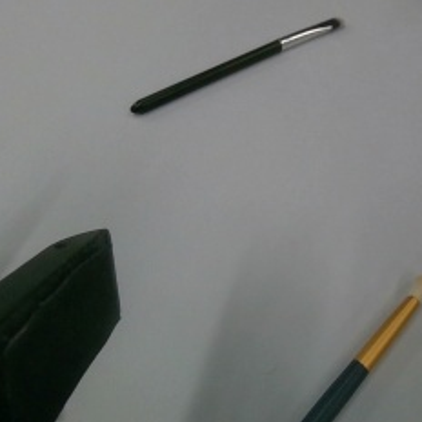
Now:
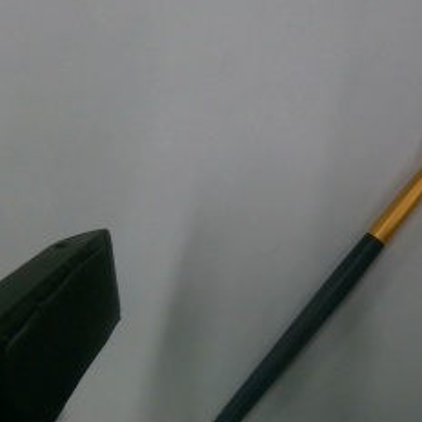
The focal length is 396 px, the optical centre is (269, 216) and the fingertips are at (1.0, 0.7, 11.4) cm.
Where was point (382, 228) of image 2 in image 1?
[367, 355]
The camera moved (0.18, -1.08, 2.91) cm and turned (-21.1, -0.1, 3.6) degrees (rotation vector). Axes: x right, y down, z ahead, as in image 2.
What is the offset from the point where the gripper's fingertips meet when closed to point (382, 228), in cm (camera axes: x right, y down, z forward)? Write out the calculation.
Match in image 1: (367, 355)
Lens distortion: small
With the camera's turn undone = (367, 355) rotated by (21.1, 0.1, -3.6) degrees = (366, 198)
Shift in y = 198 - 228 = -30 px
Pixels from centre = 198 - 216 = -18 px
Depth = (focal length * move down - pixels from centre * move ahead) / shift = (396 * (-1.08) - (-18) * 2.91) / (-30) = (-427.68 - (-52.38)) / (-30) = -375.3 / (-30) = 12.5 cm
Right of the camera = (x - centre x) * depth / focal length = (382 - 269) * 12.5 / 396 = 3.6 cm
Down from the camera = (y - centre y) * depth / focal length = (228 - 216) * 12.5 / 396 = 0.4 cm
Offset = (right, down, depth) - fingertips = (3.6, 0.4, 12.5) - (1.0, 0.7, 11.4) = (2.6, -0.3, 1.1) cm
Is that point where the fingertips would close? maybe
